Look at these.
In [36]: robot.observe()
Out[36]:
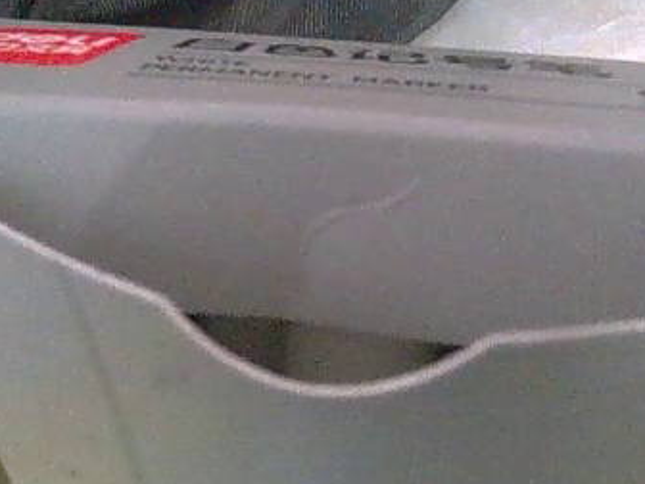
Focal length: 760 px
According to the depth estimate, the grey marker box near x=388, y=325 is 0.058m from the camera.
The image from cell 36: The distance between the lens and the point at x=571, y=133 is 0.053m.
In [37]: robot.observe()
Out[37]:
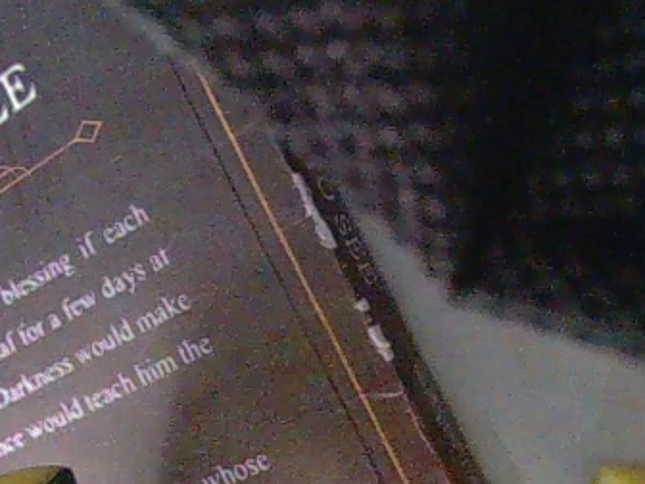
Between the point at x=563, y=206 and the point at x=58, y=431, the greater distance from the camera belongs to the point at x=58, y=431.
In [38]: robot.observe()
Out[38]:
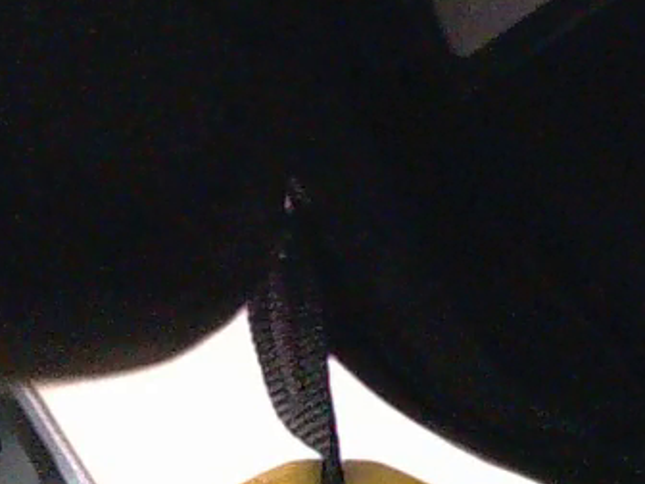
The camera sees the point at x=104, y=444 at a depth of 0.329m.
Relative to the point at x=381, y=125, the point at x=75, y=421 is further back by 0.142m.
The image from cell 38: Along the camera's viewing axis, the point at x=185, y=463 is 0.294m out.
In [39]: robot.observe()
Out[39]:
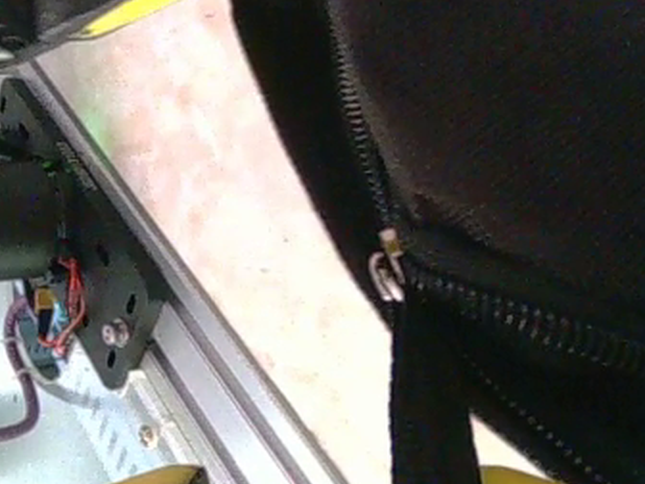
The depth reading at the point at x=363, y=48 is 0.119m.
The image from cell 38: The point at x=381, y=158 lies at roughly 0.202m from the camera.
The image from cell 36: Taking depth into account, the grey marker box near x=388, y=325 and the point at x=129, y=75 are 0.030m apart.
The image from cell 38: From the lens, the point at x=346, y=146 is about 0.203m away.
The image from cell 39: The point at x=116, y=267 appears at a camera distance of 0.358m.
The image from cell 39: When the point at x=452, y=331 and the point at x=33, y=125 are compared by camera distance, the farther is the point at x=33, y=125.
